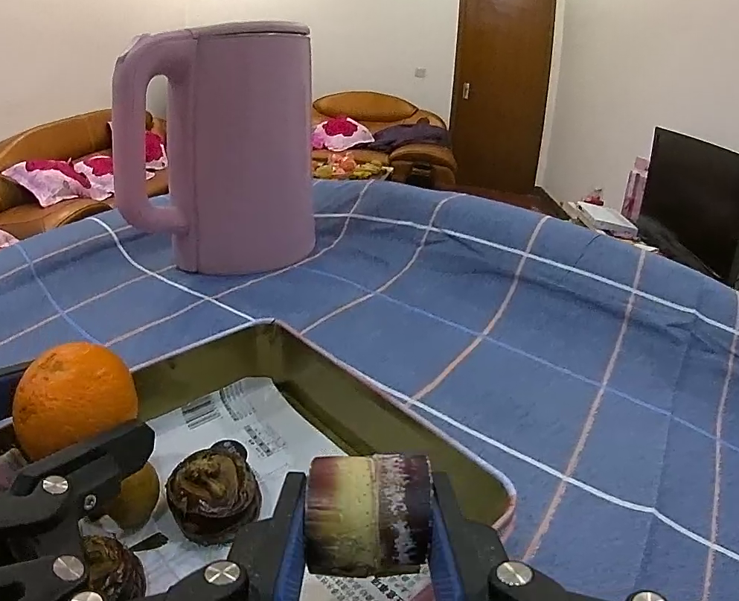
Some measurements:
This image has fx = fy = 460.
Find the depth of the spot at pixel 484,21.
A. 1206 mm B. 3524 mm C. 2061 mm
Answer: B. 3524 mm
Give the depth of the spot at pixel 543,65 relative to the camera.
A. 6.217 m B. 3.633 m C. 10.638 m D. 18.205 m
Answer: B. 3.633 m
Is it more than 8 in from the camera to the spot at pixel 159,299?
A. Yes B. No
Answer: A. Yes
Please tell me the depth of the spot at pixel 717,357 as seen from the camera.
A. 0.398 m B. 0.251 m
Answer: B. 0.251 m
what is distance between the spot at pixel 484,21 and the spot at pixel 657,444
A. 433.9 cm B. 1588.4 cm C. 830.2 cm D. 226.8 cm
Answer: A. 433.9 cm
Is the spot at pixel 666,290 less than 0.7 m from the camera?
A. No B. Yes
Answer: B. Yes
